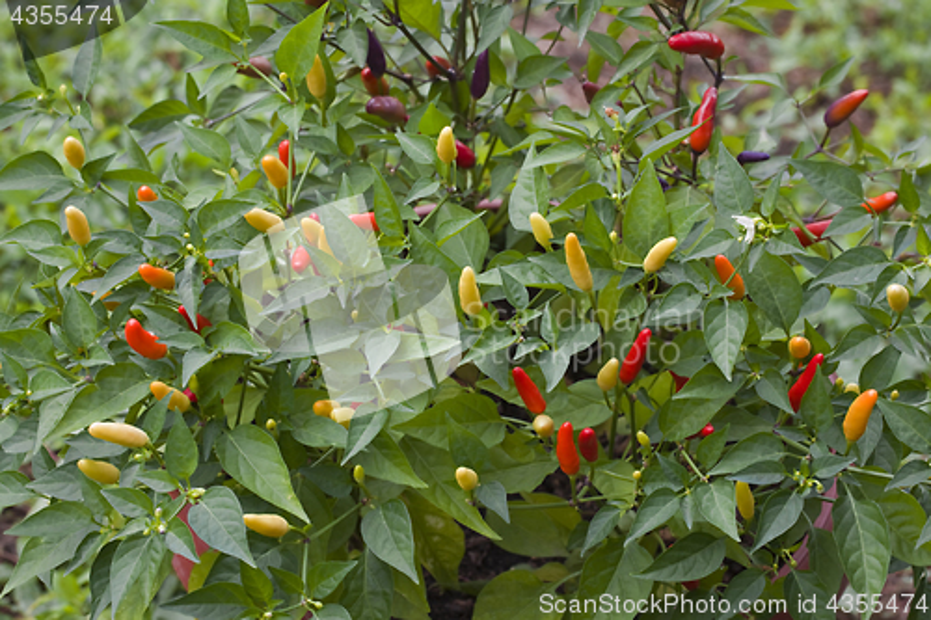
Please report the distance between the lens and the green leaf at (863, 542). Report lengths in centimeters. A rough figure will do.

Its depth is about 47cm.

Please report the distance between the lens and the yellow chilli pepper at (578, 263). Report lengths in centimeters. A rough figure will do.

Its depth is about 47cm.

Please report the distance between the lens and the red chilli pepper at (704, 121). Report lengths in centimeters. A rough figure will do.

Its depth is about 56cm.

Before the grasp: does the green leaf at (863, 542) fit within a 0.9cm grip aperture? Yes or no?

No

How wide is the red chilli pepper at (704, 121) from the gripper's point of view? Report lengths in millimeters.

I'd say 10mm.

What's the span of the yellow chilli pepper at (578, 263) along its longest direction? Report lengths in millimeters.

Probably 24mm.

